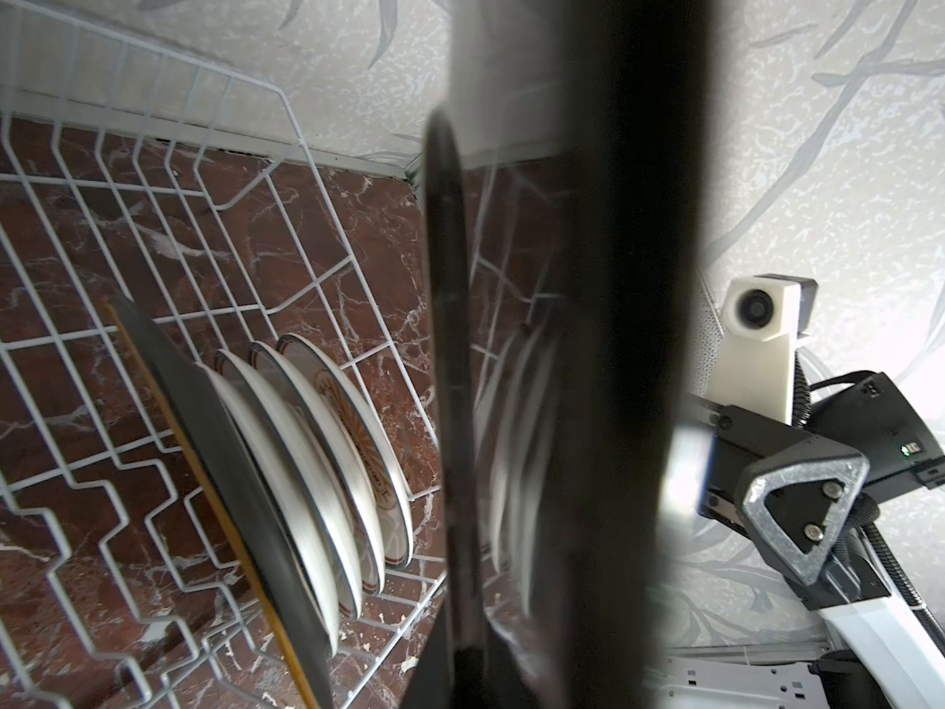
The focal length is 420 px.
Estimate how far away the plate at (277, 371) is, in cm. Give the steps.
Actual size: about 13.9 cm
Edge pixels: (276, 351), (383, 565)
Apparent size = sqrt((383 - 276)^2 + (565 - 351)^2) = 239 px
Distance = focal length * actual size / apparent size = 420 * 13.9 / 239 = 24.4 cm
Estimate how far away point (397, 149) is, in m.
0.726
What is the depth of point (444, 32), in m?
0.530
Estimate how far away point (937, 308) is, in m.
0.568
